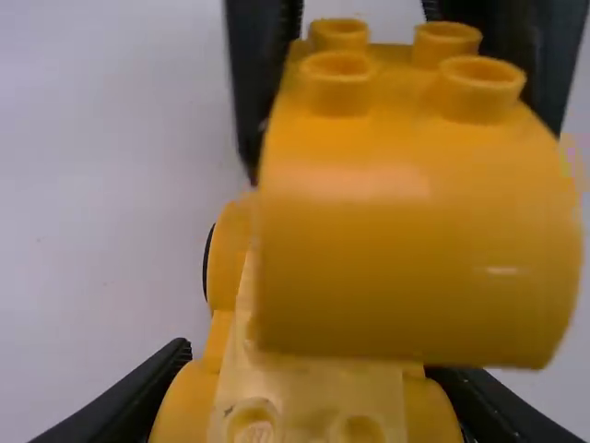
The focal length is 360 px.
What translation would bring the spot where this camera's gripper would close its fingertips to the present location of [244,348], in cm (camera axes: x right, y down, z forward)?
(-1.1, -1.3, -3.1)

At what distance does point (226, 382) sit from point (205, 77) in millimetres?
187

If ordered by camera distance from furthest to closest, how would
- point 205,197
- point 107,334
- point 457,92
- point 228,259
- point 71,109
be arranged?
point 71,109 > point 205,197 > point 107,334 > point 228,259 > point 457,92

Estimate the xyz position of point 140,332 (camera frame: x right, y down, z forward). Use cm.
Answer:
(-5.0, 3.3, 11.0)

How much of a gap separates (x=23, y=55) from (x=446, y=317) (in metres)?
0.292

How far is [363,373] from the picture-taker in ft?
0.204

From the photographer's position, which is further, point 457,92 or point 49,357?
point 49,357

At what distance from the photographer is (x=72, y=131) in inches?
6.89

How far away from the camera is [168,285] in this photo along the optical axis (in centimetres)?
12.1

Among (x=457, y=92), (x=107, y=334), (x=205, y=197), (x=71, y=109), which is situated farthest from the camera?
(x=71, y=109)

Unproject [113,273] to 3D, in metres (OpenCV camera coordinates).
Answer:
(-0.065, 0.017, 0.124)

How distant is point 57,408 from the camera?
0.317 feet

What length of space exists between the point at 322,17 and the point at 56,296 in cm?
23.8

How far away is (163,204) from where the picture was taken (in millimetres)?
143

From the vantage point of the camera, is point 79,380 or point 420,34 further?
point 79,380

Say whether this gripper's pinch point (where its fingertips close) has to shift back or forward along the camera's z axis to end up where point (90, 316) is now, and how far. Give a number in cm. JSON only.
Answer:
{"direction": "forward", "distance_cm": 1.9}

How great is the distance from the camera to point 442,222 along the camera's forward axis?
0.124 ft

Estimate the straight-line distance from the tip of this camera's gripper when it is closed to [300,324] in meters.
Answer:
0.060

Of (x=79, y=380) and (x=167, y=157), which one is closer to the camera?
(x=79, y=380)

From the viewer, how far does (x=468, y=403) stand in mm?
61

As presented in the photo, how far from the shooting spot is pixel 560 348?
0.344 ft

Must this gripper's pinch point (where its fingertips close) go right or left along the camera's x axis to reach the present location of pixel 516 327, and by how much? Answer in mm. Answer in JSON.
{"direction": "right", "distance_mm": 23}

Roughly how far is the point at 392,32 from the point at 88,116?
0.631 feet

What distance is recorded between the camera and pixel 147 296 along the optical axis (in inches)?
4.65

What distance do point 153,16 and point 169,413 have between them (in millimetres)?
286

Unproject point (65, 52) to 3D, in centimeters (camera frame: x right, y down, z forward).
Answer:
(-15.1, -11.0, 22.7)
